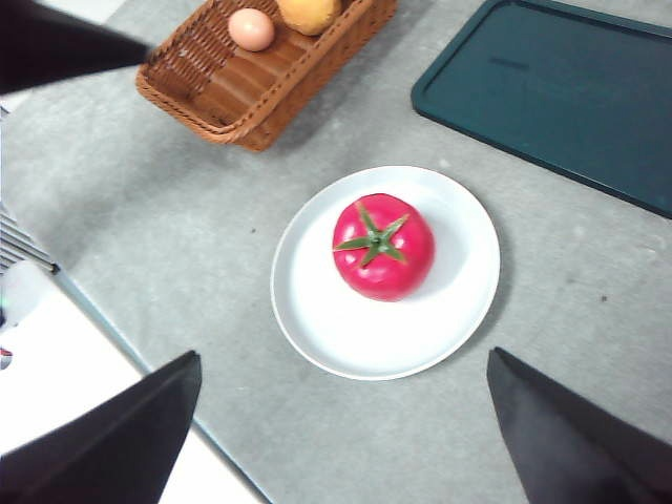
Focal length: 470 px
[INFO] farther object (point (48,117) | point (494,236)): Point (48,117)
[INFO] point (592,300) observed depth: 33.4 cm
[INFO] closer to camera (point (541,411) vs point (555,307)): Point (541,411)
[INFO] the tomato at (383,247) depth estimate: 33.5 cm
[INFO] range to point (419,380): 34.8 cm
